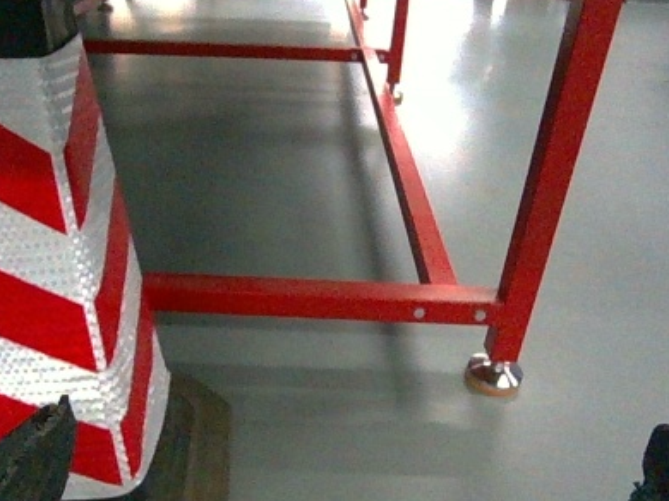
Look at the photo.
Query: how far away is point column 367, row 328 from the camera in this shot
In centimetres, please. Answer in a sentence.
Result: It's roughly 107.1 cm from the lens.
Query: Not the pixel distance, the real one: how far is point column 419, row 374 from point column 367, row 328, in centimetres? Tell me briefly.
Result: About 12.1 cm.
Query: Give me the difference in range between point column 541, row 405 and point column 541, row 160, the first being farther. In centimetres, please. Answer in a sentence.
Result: Point column 541, row 405 sits 14.8 cm further back.
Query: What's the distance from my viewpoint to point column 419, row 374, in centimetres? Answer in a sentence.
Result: That's 98.9 cm.
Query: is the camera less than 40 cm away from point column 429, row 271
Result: no
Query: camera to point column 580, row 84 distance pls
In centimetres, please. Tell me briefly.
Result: 76.1 cm.
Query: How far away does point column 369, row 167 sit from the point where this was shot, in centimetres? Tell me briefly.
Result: Roughly 164.1 cm from the viewpoint.
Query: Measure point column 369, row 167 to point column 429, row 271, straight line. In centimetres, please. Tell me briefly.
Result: Estimated: 71.2 cm.
